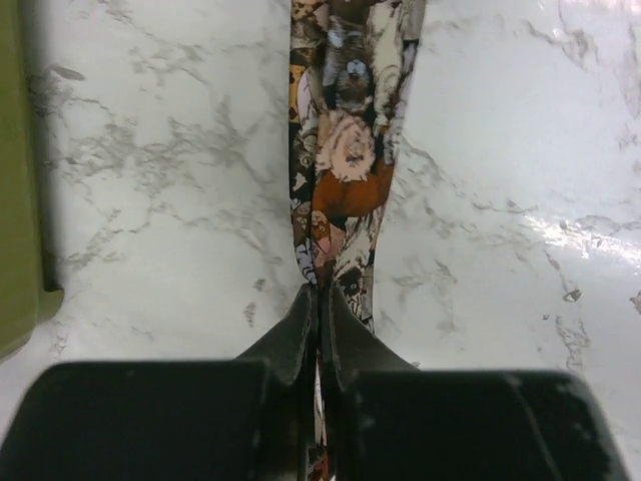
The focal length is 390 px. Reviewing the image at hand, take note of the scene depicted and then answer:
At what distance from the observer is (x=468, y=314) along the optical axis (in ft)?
0.60

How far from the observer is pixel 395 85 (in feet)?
0.43

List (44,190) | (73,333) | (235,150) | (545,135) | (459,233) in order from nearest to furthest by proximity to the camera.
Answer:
1. (545,135)
2. (459,233)
3. (235,150)
4. (44,190)
5. (73,333)

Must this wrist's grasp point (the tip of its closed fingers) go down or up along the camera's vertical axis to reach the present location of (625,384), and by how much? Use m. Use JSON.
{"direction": "down", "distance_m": 0.044}

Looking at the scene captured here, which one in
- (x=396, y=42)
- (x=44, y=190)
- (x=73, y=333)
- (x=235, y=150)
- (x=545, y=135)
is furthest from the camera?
(x=73, y=333)

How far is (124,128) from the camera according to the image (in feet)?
0.69

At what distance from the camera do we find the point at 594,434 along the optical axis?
0.03 metres

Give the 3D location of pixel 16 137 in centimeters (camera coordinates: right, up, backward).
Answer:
(-16.0, 5.4, -20.1)

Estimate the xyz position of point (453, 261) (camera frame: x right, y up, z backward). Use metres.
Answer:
(0.057, -0.008, -0.177)

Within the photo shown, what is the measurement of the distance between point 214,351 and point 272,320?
0.163 ft

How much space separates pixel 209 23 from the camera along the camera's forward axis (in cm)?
17.8

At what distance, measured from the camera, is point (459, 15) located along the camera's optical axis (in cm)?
14.7

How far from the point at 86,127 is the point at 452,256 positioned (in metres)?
0.21

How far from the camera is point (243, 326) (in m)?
0.23

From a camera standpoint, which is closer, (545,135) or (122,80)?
(545,135)

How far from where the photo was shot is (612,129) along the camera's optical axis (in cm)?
14.3

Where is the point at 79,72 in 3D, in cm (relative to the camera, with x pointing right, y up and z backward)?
(-13.2, 9.1, -20.8)

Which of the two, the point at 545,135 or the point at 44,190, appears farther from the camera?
the point at 44,190

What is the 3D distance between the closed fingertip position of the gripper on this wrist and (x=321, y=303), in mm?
28

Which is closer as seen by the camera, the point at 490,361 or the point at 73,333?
the point at 490,361

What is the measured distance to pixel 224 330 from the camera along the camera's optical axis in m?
0.23

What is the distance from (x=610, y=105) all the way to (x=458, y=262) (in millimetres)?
81

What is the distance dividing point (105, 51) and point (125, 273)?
125mm

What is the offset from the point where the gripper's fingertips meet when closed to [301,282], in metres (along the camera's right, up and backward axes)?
(-0.011, -0.002, -0.056)

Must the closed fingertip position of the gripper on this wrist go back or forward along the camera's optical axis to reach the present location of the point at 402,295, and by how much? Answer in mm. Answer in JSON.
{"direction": "forward", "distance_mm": 41}

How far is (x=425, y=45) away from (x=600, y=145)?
7.6cm

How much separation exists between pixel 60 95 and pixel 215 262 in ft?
0.41
